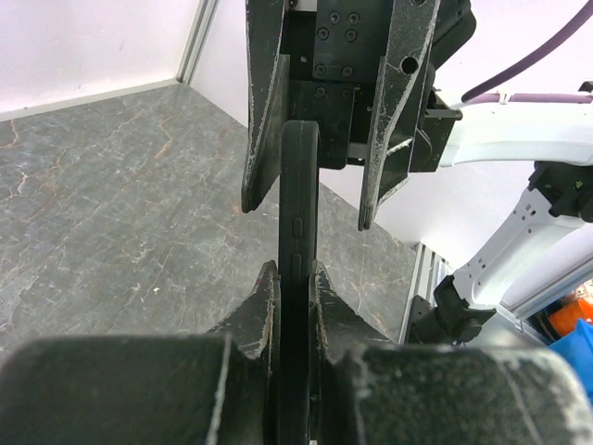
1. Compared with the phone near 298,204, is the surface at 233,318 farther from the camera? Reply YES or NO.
NO
